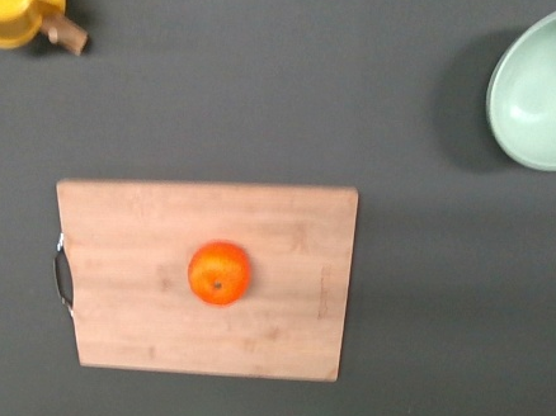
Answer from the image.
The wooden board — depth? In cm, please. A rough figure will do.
56
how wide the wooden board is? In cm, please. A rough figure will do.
32
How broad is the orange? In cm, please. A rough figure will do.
7
